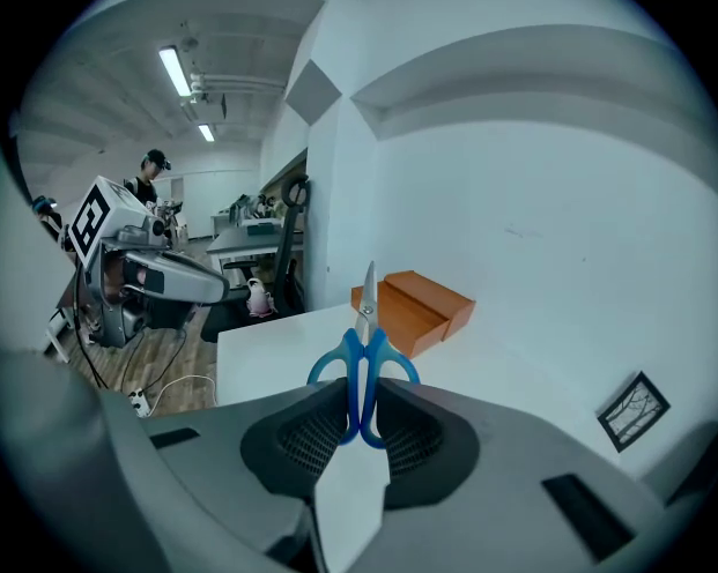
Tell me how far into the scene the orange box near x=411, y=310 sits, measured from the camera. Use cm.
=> ~49.7 cm
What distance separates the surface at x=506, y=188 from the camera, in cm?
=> ~33.9 cm
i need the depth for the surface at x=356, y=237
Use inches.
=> ~32.9 in
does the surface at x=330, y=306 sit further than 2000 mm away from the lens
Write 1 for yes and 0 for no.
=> 0
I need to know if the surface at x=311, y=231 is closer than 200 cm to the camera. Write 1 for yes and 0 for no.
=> 1
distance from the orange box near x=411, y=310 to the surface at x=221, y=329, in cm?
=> ~98.2 cm
